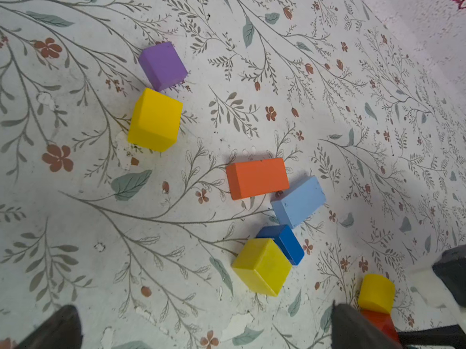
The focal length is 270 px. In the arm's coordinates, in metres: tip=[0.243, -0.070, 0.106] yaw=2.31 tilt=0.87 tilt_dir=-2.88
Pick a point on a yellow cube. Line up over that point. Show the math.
Yellow cube: pixel (156, 120)
Spot straight below the gripper: (132, 286)
Error right in the image ~ 0.001 m
Error up in the image ~ 0.105 m
Image right, in the arm's axes = (cos(yaw), sin(yaw)) = (cos(2.31), sin(2.31)) = (-0.674, 0.739)
Image up, in the arm's axes = (-sin(yaw), cos(yaw)) = (-0.739, -0.674)
Move = error right * image right + error up * image up = 0.001 * (-0.674, 0.739) + 0.105 * (-0.739, -0.674) = (-0.078, -0.070) m
Goal = tip + move = (0.243, -0.070) + (-0.078, -0.070) = (0.165, -0.140) m
Distance to move = sqrt((-0.078)**2 + (-0.070)**2) = 0.105 m
Lined up before the move (within 0.02 m)? 0.105 >= 0.02, so no
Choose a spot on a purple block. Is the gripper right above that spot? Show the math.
Purple block: pixel (164, 67)
Spot straight below the gripper: (132, 286)
Error right in the image ~ 0.010 m
Error up in the image ~ 0.158 m
Image right, in the arm's axes = (cos(yaw), sin(yaw)) = (cos(2.31), sin(2.31)) = (-0.674, 0.739)
Image up, in the arm's axes = (-sin(yaw), cos(yaw)) = (-0.739, -0.674)
Move = error right * image right + error up * image up = 0.010 * (-0.674, 0.739) + 0.158 * (-0.739, -0.674) = (-0.124, -0.099) m
Goal = tip + move = (0.243, -0.070) + (-0.124, -0.099) = (0.119, -0.169) m
Distance to move = sqrt((-0.124)**2 + (-0.099)**2) = 0.159 m
Lined up (within 0.02 m)? 0.159 >= 0.02, so no
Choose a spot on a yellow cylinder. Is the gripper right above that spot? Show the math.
Yellow cylinder: pixel (377, 289)
Spot straight below the gripper: (132, 286)
Error right in the image ~ 0.250 m
Error up in the image ~ -0.015 m
Image right, in the arm's axes = (cos(yaw), sin(yaw)) = (cos(2.31), sin(2.31)) = (-0.674, 0.739)
Image up, in the arm's axes = (-sin(yaw), cos(yaw)) = (-0.739, -0.674)
Move = error right * image right + error up * image up = 0.250 * (-0.674, 0.739) + (-0.015) * (-0.739, -0.674) = (-0.157, 0.195) m
Goal = tip + move = (0.243, -0.070) + (-0.157, 0.195) = (0.086, 0.125) m
Distance to move = sqrt((-0.157)**2 + 0.195**2) = 0.250 m
Lined up (within 0.02 m)? 0.250 >= 0.02, so no
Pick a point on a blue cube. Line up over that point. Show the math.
Blue cube: pixel (279, 233)
Spot straight below the gripper: (132, 286)
Error right in the image ~ 0.112 m
Error up in the image ~ 0.035 m
Image right, in the arm's axes = (cos(yaw), sin(yaw)) = (cos(2.31), sin(2.31)) = (-0.674, 0.739)
Image up, in the arm's axes = (-sin(yaw), cos(yaw)) = (-0.739, -0.674)
Move = error right * image right + error up * image up = 0.112 * (-0.674, 0.739) + 0.035 * (-0.739, -0.674) = (-0.101, 0.059) m
Goal = tip + move = (0.243, -0.070) + (-0.101, 0.059) = (0.142, -0.011) m
Distance to move = sqrt((-0.101)**2 + 0.059**2) = 0.117 m
Lined up before the move (within 0.02 m)? 0.117 >= 0.02, so no
